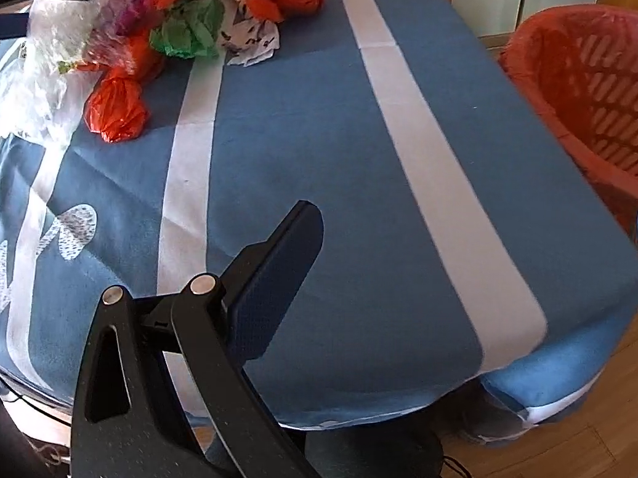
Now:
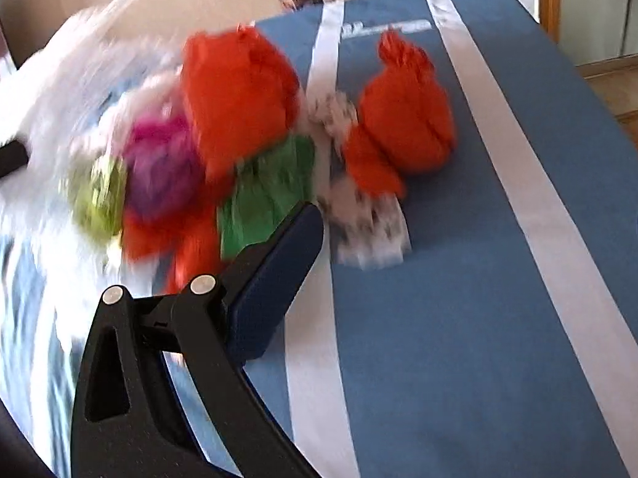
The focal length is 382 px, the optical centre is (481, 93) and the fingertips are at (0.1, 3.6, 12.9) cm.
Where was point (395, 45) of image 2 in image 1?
out of view
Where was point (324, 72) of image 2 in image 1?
out of view
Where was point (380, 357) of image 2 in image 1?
[243, 117]
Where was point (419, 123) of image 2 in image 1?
out of view
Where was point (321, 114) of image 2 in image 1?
out of view
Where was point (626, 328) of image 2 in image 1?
[426, 106]
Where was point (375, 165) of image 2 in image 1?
out of view
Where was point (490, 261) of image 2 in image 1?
[333, 63]
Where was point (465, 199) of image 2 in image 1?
[324, 33]
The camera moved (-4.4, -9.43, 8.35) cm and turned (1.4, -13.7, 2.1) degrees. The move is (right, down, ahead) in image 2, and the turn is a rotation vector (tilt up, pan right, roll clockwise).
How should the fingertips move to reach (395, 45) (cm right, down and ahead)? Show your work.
In image 1: out of view, so can't triangulate
Depth ≈ 25.4 cm
Right of the camera ≈ -5.9 cm
Down from the camera ≈ -3.3 cm
Offset = (right, down, depth) - fingertips = (-5.9, -3.3, 25.4) - (0.1, 3.6, 12.9) = (-6.0, -6.9, 12.5) cm
If I closed now, would that point be between the fingertips? no
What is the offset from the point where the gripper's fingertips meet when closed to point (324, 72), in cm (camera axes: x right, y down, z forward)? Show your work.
In image 1: out of view, so can't triangulate
Depth ≈ 32.7 cm
Right of the camera ≈ -14.3 cm
Down from the camera ≈ -1.9 cm
Offset = (right, down, depth) - fingertips = (-14.3, -1.9, 32.7) - (0.1, 3.6, 12.9) = (-14.4, -5.5, 19.8) cm
If I closed now, would that point be between the fingertips? no
